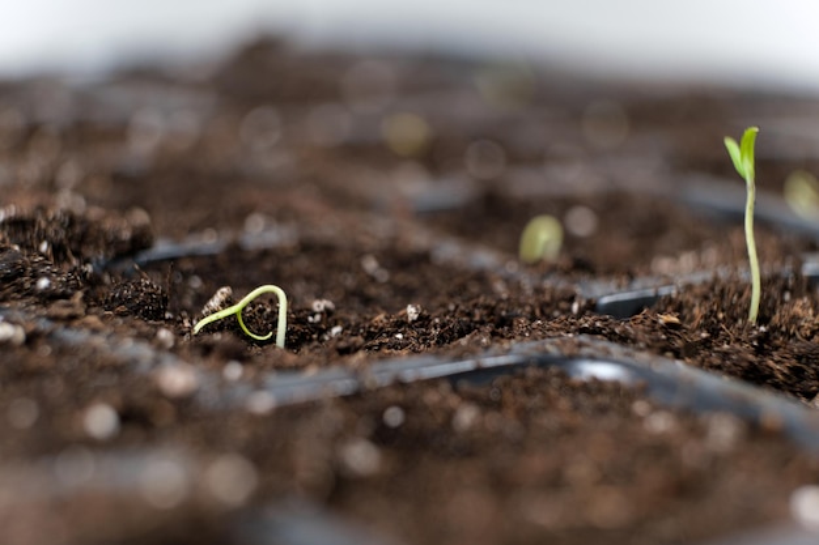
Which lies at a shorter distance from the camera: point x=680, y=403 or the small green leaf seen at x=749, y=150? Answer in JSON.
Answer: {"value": "point x=680, y=403"}
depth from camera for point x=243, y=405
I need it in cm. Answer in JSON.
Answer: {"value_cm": 13.0}
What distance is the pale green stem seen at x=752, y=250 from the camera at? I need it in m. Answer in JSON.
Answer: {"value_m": 0.162}
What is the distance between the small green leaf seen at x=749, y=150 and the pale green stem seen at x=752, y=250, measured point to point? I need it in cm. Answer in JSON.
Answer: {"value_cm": 1.3}
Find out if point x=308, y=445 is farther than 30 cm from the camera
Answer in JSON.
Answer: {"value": false}
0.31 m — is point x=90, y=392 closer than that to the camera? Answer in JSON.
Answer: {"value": true}
